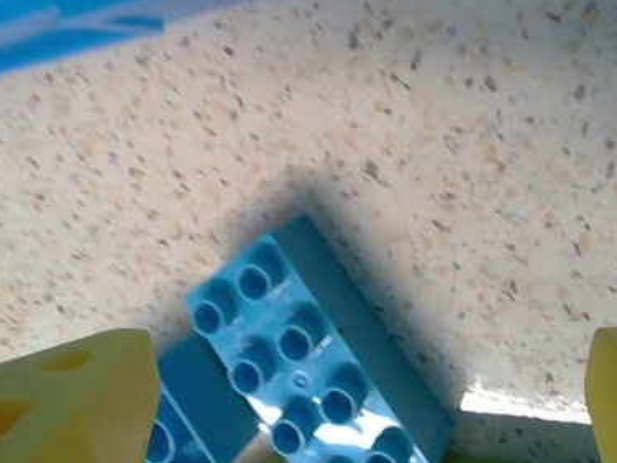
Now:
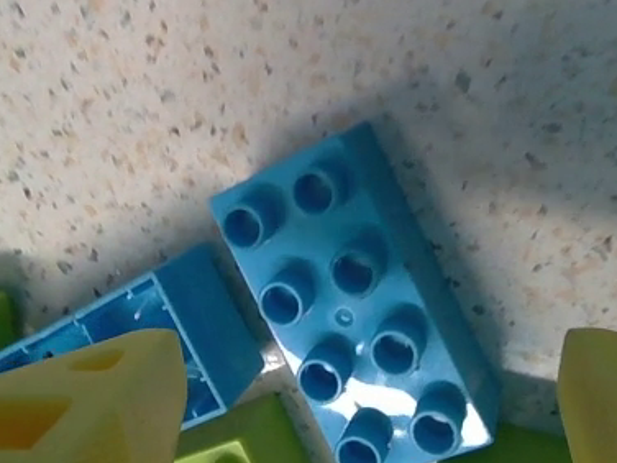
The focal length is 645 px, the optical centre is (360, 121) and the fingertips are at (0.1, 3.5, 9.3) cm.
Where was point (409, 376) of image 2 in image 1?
[352, 424]
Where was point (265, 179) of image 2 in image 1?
[220, 276]
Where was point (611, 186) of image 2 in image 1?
[505, 238]
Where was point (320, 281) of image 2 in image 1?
[275, 354]
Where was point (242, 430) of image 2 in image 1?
out of view
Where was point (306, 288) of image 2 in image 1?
[265, 361]
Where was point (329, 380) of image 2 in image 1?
[294, 435]
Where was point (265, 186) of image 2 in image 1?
[220, 282]
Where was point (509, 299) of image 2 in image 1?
[445, 346]
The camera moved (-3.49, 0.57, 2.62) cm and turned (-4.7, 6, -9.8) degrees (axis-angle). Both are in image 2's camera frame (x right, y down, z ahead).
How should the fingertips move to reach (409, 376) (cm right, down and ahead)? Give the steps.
In image 1: (352, 424)
Lens distortion: small
Corrected for the turn = (352, 424) rotated by (4.7, -6, 9.8) degrees = (240, 353)
Parallax in x = 240 − 409 = -169 px
Pixels from centre = 240 − 360 = -120 px
Depth = (focal length × move right − pixels from centre × move ahead) / parallax = (645 × (-3.49) − (-120) × 2.62) / (-169) = (-2251.05 − (-314.4)) / (-169) = -1936.65 / (-169) = 11.5 cm
Right of the camera = (x − centre x) × depth / focal length = (409 − 360) × 11.5 / 645 = 0.9 cm
Down from the camera = (y − centre y) × depth / focal length = (376 − 121) × 11.5 / 645 = 4.5 cm
Offset = (right, down, depth) − fingertips = (0.9, 4.5, 11.5) − (0.1, 3.5, 9.3) = (0.8, 1.0, 2.2) cm
Between the fingers? no
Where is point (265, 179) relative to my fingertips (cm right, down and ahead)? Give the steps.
In image 1: (220, 276)
Lens distortion: small
Corrected for the turn = (220, 276) rotated by (4.7, -6, 9.8) degrees = (130, 193)
Parallax in x = 130 − 265 = -135 px
Pixels from centre = 130 − 360 = -230 px
Depth = (focal length × move right − pixels from centre × move ahead) / parallax = (645 × (-3.49) − (-230) × 2.62) / (-135) = (-2251.05 − (-602.6)) / (-135) = -1648.45 / (-135) = 12.2 cm
Right of the camera = (x − centre x) × depth / focal length = (265 − 360) × 12.2 / 645 = -1.8 cm
Down from the camera = (y − centre y) × depth / focal length = (179 − 121) × 12.2 / 645 = 1.1 cm
Offset = (right, down, depth) − fingertips = (-1.8, 1.1, 12.2) − (0.1, 3.5, 9.3) = (-1.9, -2.4, 2.9) cm
Between the fingers? no
